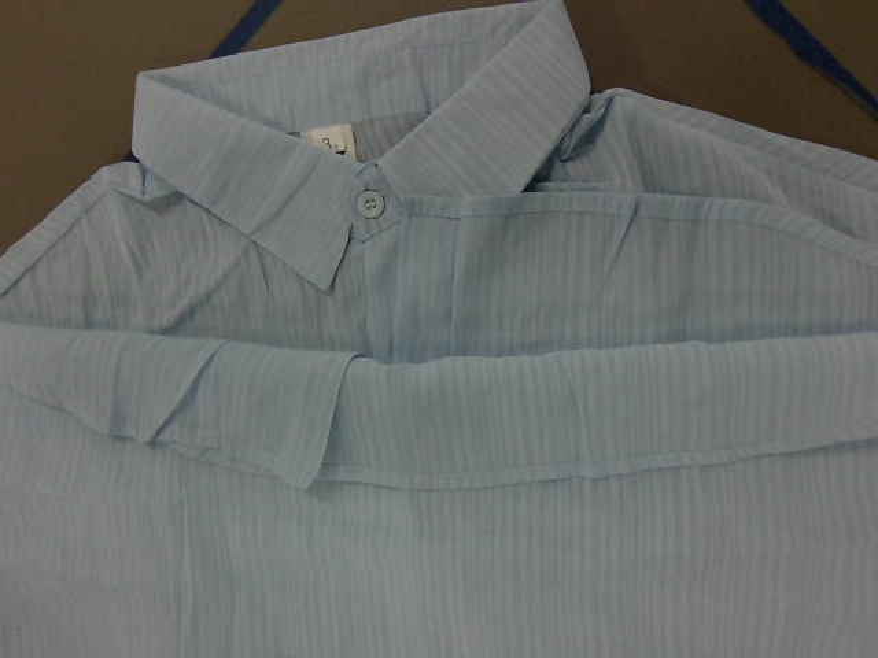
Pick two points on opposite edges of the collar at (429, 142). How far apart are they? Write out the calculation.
Actual span ~ 19.2 cm
Edge pixels: (183, 191), (579, 113)
Span in pixels = sqrt((579 - 183)**2 + (191 - 113)**2) = 404 px
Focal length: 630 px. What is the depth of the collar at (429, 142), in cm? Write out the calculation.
Distance from the camera = focal length * actual span / span in pixels = 630 * 19.2 / 404 = 29.9 cm
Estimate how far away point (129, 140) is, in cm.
31.6
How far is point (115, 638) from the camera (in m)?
0.342
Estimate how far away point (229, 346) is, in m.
0.315
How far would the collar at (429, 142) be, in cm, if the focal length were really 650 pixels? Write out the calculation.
Distance from the camera = focal length * actual span / span in pixels = 650 * 19.2 / 404 = 30.9 cm
